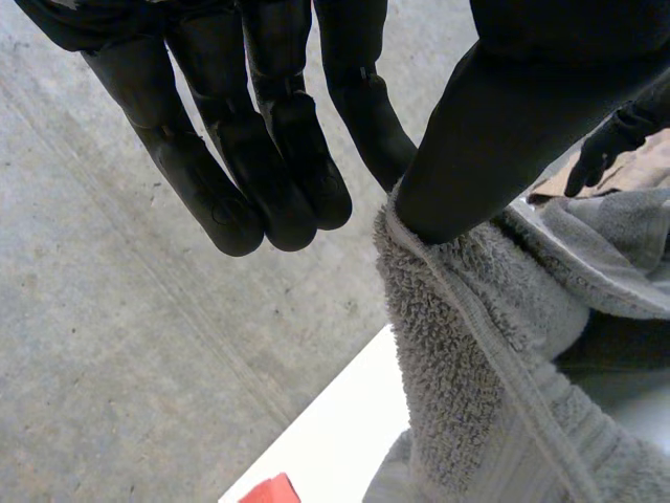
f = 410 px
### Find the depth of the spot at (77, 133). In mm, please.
579 mm.

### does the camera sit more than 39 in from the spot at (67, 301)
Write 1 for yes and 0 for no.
0

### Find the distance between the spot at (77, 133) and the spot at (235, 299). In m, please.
0.327 m.

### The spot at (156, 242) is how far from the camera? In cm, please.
60.9 cm.

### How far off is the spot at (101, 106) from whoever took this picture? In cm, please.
59.8 cm.

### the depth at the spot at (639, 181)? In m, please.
0.466 m.

